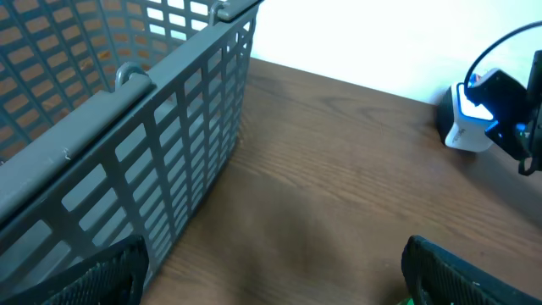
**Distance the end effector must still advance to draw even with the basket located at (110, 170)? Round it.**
Approximately 6 cm.

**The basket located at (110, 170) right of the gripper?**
no

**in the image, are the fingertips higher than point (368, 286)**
Yes.

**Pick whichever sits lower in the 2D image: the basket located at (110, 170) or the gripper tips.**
The gripper tips.

